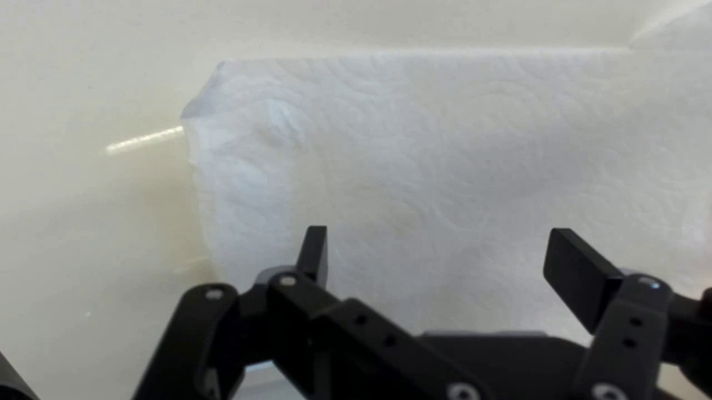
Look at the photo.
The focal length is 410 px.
Which of these two is further from the camera: the spot at (193,299), the spot at (31,254)?
Answer: That would be the spot at (31,254).
depth of the spot at (593,223) relative to the spot at (287,36), how much more
Report lengths in centimetres.
Answer: 3.9 centimetres farther.
Estimate the distance from the camera to the spot at (584,159). Report lengths in centimetres.
Answer: About 21.2 centimetres.
